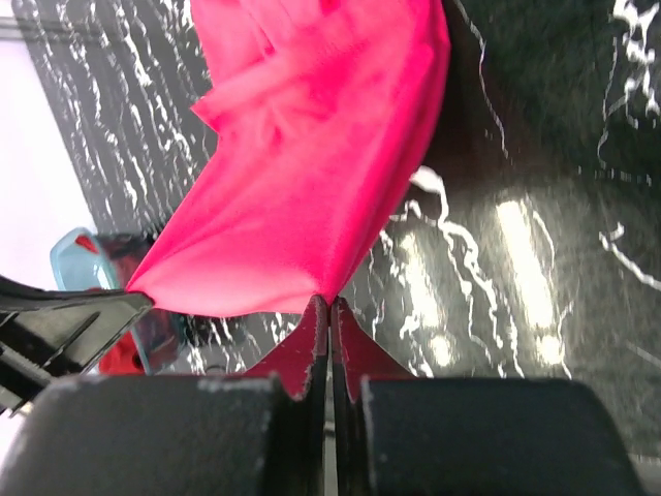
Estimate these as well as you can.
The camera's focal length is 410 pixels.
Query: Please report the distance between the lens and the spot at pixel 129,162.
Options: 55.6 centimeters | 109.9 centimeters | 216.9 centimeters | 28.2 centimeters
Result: 55.6 centimeters
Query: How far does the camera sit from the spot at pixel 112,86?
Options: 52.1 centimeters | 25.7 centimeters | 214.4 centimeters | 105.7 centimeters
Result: 52.1 centimeters
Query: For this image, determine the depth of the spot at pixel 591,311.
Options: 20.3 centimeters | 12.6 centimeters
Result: 20.3 centimeters
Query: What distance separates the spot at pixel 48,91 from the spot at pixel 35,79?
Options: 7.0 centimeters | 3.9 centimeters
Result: 7.0 centimeters
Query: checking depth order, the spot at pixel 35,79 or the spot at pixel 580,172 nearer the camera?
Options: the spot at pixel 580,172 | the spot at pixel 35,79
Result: the spot at pixel 580,172
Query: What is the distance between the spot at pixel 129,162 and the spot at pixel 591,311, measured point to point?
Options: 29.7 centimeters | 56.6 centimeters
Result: 56.6 centimeters
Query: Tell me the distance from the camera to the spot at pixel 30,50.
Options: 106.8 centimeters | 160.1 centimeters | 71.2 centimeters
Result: 71.2 centimeters
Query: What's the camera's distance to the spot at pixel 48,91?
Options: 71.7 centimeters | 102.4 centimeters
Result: 71.7 centimeters
